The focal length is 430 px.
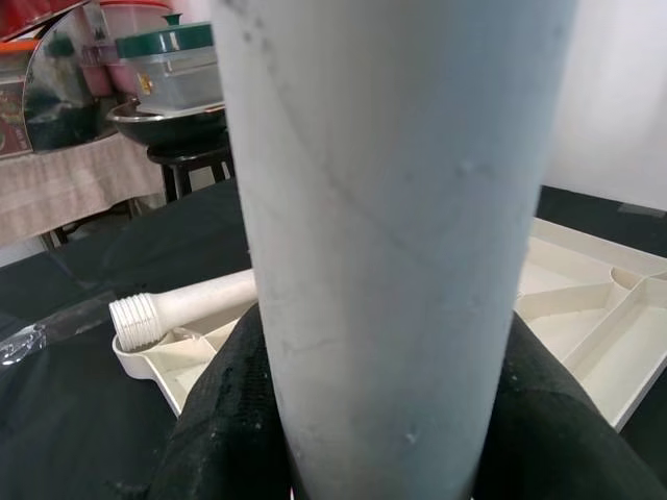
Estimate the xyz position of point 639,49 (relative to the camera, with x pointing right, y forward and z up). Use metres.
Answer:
(0.384, 0.538, 0.255)

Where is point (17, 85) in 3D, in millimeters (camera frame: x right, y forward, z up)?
(-713, 929, 361)

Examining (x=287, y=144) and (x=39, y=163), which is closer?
(x=287, y=144)

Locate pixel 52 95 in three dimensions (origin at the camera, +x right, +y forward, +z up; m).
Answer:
(-0.669, 0.978, 0.359)

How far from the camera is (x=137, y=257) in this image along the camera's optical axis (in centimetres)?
57.3

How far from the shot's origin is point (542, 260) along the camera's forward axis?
48.9 centimetres

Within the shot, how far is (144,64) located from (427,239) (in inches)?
40.66

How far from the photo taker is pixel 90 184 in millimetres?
1035

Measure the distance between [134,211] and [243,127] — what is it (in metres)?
1.341

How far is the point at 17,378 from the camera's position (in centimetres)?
39.1

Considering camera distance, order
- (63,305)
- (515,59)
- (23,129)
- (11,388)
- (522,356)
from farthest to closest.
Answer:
(23,129)
(63,305)
(11,388)
(522,356)
(515,59)

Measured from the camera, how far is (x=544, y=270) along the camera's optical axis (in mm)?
482

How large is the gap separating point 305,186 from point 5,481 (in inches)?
15.52

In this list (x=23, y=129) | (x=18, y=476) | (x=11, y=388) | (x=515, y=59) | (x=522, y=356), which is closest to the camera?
(x=515, y=59)

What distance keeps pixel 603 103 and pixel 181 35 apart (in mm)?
782

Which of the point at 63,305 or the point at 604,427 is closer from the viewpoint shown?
the point at 604,427

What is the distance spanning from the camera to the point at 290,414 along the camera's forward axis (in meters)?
0.061

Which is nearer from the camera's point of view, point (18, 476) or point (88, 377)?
point (18, 476)

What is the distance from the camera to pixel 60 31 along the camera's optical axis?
98.6 cm

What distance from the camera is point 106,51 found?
3.457 feet

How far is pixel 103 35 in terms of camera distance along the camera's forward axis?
1055 millimetres

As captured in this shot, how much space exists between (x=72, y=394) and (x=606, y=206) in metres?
0.697

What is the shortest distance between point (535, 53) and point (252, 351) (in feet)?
0.192
